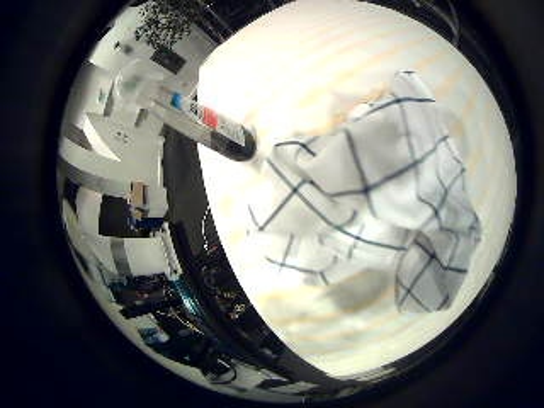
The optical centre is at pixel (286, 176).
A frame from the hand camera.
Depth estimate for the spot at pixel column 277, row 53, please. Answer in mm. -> 298 millimetres
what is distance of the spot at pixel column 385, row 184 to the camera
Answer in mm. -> 86 millimetres
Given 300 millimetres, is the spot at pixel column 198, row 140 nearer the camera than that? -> yes
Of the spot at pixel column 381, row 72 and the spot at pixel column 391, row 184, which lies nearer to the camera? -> the spot at pixel column 391, row 184
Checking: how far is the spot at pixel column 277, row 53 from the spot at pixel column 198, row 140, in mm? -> 350 millimetres
